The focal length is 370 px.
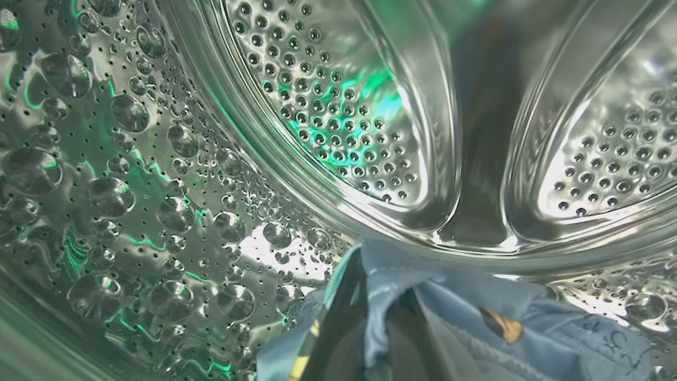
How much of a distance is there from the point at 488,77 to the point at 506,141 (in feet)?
0.172

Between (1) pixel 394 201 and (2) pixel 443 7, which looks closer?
(2) pixel 443 7

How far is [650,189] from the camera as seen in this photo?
9.82 inches

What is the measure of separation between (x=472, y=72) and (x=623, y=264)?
191 millimetres

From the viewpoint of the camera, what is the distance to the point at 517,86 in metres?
0.243

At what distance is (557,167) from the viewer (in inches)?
10.61

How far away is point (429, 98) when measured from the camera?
274 mm

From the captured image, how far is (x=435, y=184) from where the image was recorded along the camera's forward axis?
0.313 meters

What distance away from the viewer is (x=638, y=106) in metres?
0.237

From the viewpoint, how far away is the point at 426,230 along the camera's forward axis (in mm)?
336

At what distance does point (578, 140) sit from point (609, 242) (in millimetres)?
89

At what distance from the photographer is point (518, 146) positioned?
0.874ft

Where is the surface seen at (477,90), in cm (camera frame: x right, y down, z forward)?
(9.9, -7.2, 25.2)

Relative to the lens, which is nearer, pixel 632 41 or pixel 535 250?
pixel 632 41

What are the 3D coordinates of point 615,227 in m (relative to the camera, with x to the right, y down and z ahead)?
(0.220, 0.030, 0.268)

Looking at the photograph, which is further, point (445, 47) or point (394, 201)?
point (394, 201)

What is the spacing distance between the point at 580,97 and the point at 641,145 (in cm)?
6.2
